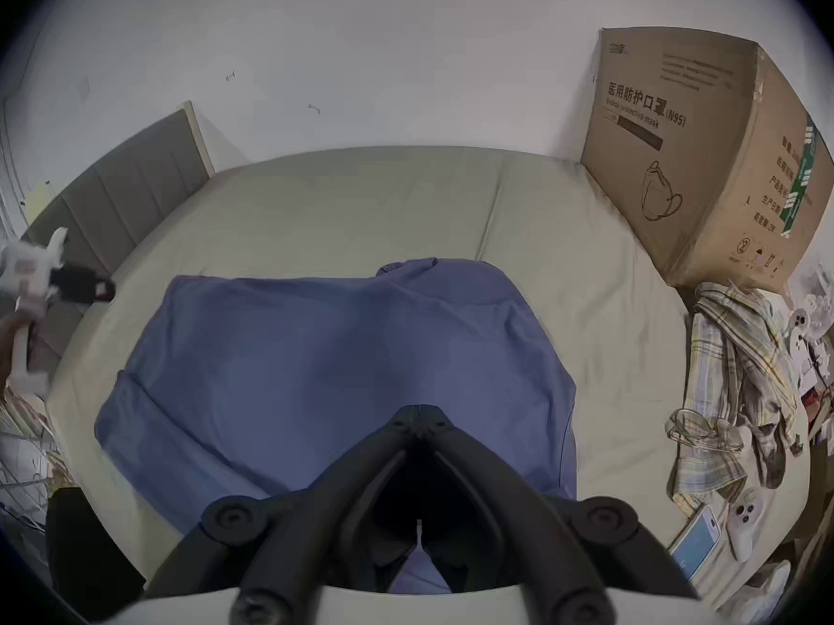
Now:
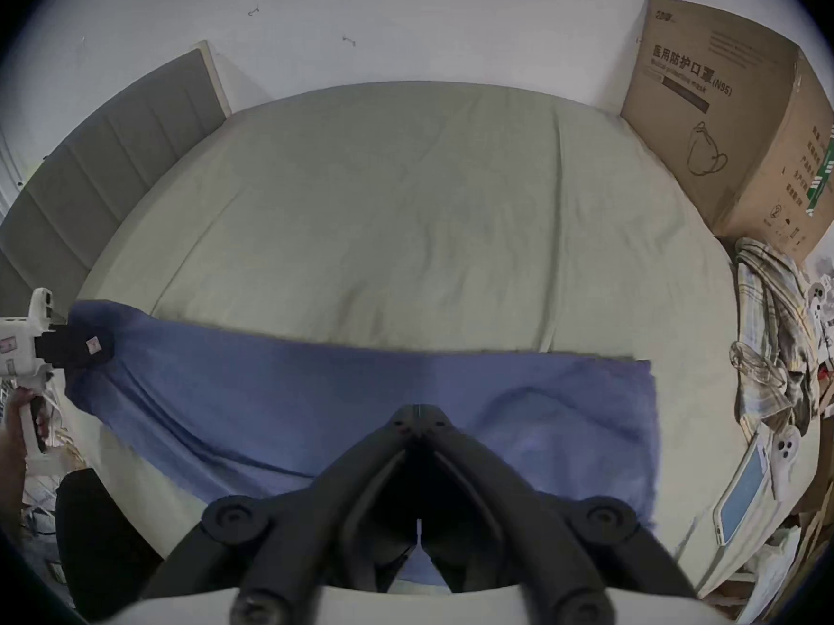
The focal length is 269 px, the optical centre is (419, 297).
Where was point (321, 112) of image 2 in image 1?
[283, 184]
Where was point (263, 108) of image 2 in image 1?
[240, 172]
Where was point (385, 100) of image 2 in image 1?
[340, 172]
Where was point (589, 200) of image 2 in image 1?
[506, 276]
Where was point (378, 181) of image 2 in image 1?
[307, 270]
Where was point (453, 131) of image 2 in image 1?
[388, 209]
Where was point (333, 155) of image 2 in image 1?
[279, 238]
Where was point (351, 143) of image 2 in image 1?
[297, 225]
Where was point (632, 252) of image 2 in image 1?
[544, 331]
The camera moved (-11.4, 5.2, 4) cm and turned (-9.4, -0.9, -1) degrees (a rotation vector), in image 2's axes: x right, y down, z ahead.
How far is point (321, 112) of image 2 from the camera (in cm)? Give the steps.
Same point in image 1: (283, 184)
Lens distortion: too large to triangulate
Estimated depth ~ 55.9 cm
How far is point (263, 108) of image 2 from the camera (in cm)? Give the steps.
Same point in image 1: (240, 172)
Lens distortion: too large to triangulate
Estimated depth ~ 69.6 cm
